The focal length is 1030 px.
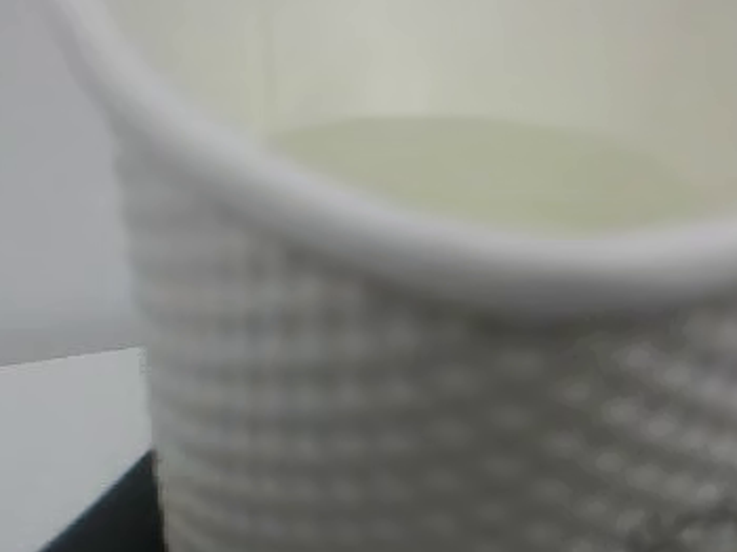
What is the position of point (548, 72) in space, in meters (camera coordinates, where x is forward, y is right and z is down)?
(0.127, 0.022, -0.025)

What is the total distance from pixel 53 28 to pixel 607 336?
1.141 feet

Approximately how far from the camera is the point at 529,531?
0.066m

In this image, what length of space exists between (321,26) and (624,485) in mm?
76

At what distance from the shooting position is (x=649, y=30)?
0.387ft

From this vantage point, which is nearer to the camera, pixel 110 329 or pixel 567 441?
pixel 567 441

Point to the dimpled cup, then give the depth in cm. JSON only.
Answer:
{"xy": [464, 466], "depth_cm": 6.3}

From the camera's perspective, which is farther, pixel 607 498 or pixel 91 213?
pixel 91 213

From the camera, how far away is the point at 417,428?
6.2 cm

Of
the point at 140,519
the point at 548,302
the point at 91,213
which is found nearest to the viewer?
the point at 548,302

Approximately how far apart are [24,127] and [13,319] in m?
0.091

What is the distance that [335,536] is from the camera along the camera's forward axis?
69mm

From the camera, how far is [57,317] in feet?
1.462

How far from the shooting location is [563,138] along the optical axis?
0.130m

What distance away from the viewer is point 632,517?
67 mm

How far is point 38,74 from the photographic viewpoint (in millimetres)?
380

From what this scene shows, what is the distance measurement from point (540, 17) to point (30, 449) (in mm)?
320

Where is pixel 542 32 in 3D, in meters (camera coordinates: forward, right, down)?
(0.125, 0.021, -0.030)
